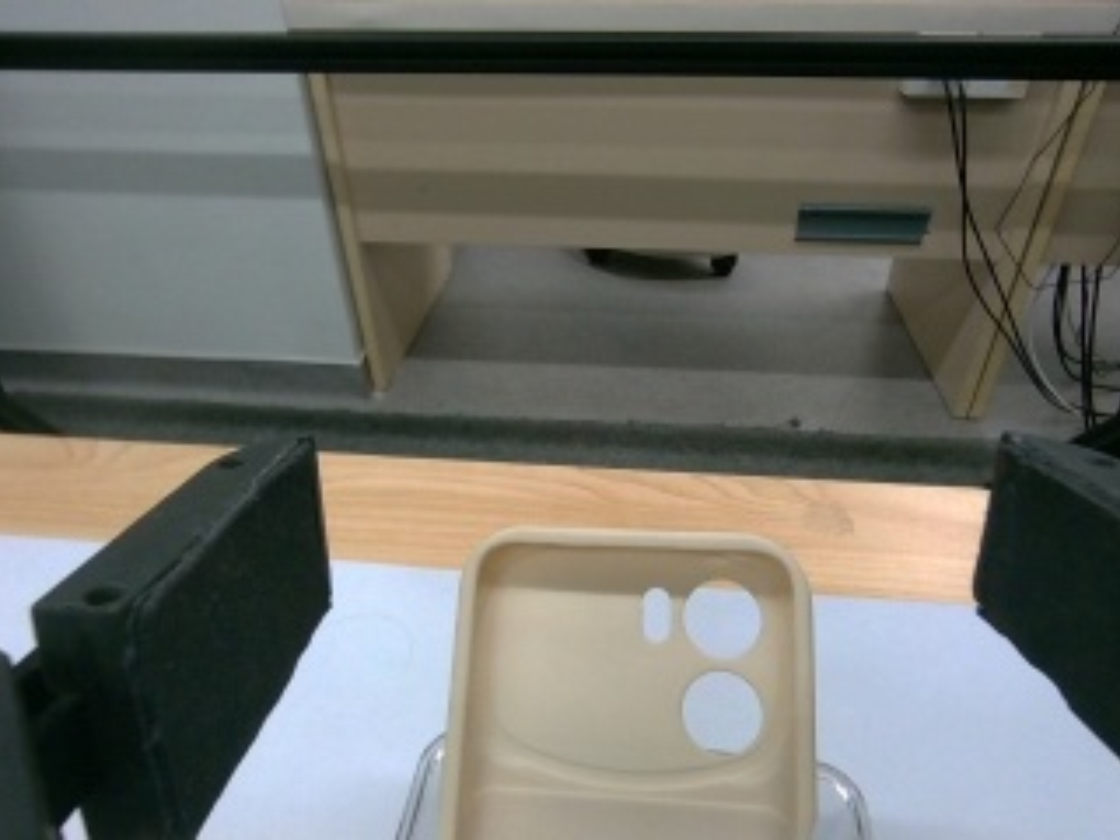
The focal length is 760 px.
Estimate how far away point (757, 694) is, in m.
0.176
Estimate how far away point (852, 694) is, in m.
0.269
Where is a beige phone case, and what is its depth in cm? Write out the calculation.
Pixel: (628, 694)
Edges: (453, 684), (813, 684)
Size in pixels = 813 − 453 = 360 px
Physical size ≈ 8.2 cm
Distance from the camera = focal length × physical size ÷ size in pixels = 760 × 8.2 ÷ 360 = 17.3 cm
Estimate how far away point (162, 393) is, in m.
1.589
